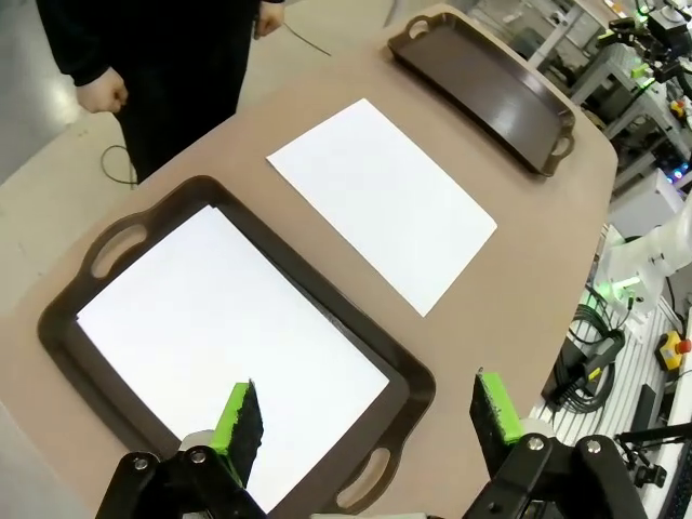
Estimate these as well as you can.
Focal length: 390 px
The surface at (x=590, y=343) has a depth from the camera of 0.75 metres.
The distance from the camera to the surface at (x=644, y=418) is 0.73 metres.
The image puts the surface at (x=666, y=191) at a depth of 1.57 metres.
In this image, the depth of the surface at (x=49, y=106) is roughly 1.33 metres.
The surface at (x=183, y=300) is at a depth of 0.41 metres.
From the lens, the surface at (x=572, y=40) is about 2.84 metres away.
